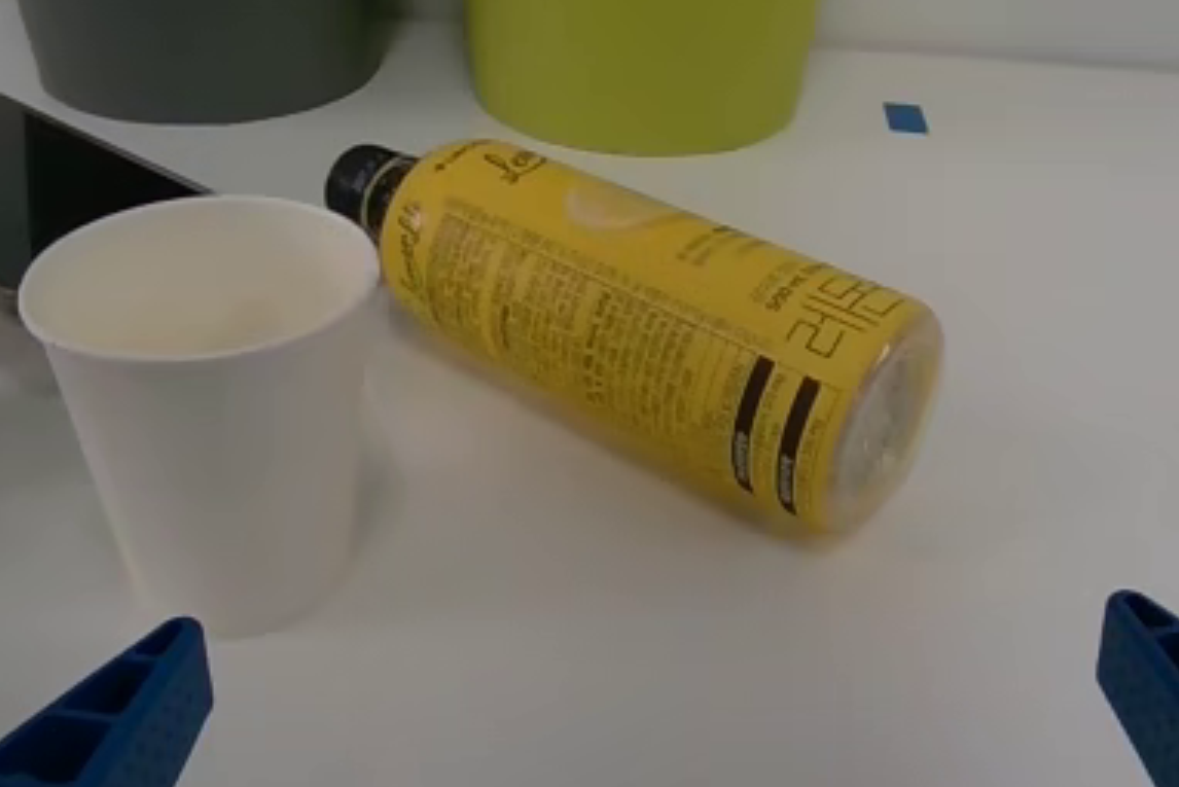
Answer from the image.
What's the actual width across the yellow-labelled plastic bottle located at (797, 393), in cm? Digits only.

6.5

How far back from the lens is the yellow-labelled plastic bottle located at (797, 393), in cm? Digits only.

29.0

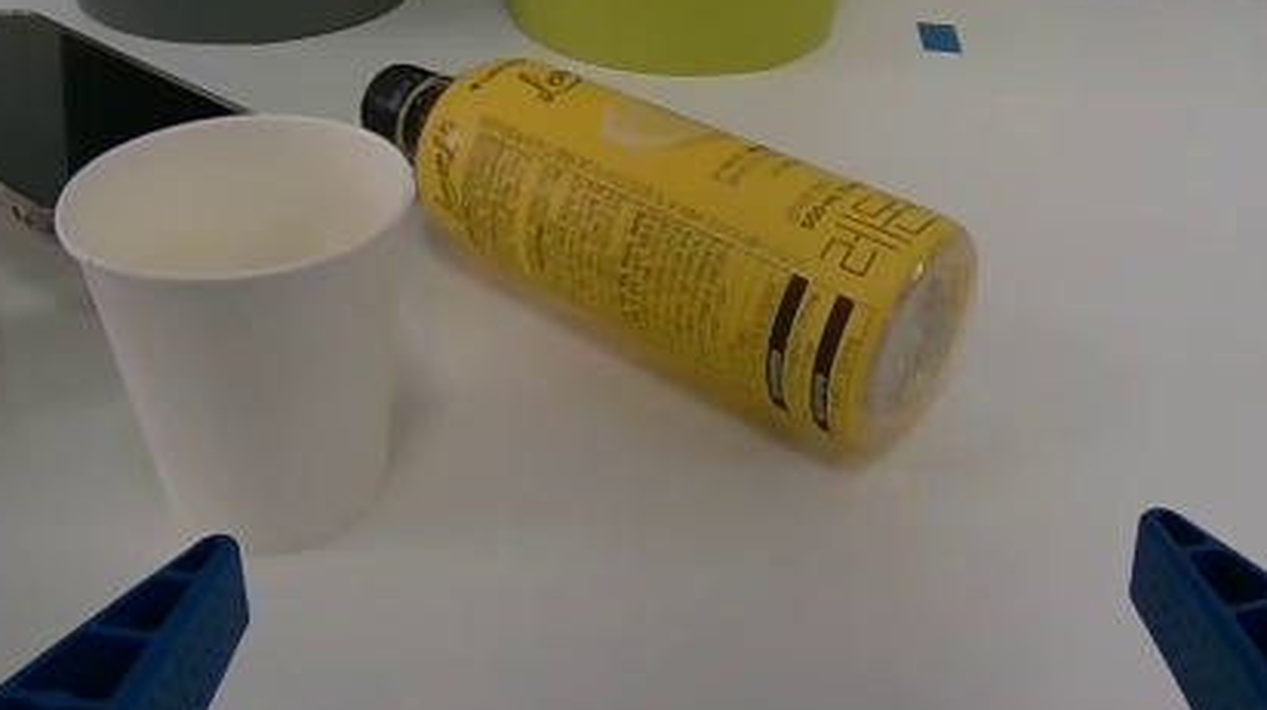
How far back from the lens is the black smartphone located at (26, 106), in cm? Digits only.

38.7

